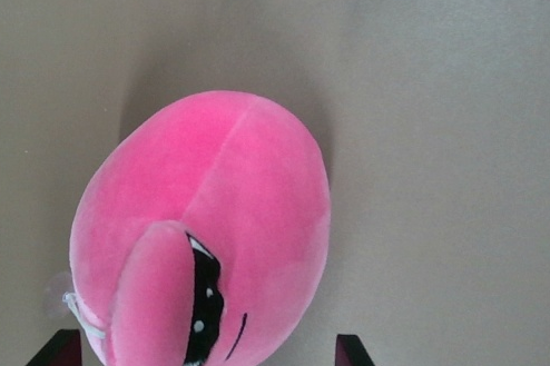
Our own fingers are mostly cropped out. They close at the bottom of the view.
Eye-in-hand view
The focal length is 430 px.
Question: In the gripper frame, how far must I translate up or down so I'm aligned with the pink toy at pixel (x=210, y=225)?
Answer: 4.8 centimetres up.

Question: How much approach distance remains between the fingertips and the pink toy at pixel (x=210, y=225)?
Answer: 2.3 centimetres.

